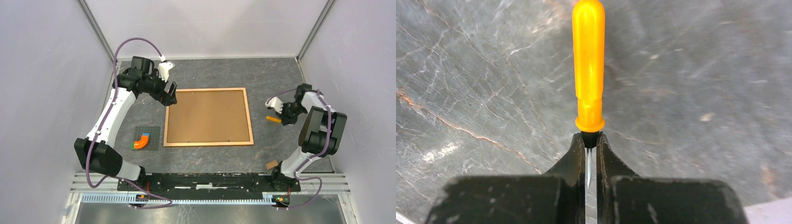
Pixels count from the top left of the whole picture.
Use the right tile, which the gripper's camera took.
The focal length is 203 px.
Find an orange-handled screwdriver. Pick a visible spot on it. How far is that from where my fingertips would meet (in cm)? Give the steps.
Where the fingertips would meet: pixel (590, 135), depth ≈ 15.0 cm
Orange-handled screwdriver: pixel (588, 70), depth ≈ 10.8 cm
Ahead = object depth - fingertip depth = 10.8 - 15.0 = -4.2 cm
Right of the fingertips ≈ -0.1 cm
Down from the fingertips ≈ -3.9 cm
Total distance = √(ahead² + right² + down²) = √((-4.2)² + (-0.1)² + (-3.9)²) = 5.7 cm
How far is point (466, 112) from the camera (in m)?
0.157
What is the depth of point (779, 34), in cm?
13.2
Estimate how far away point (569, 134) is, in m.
0.172
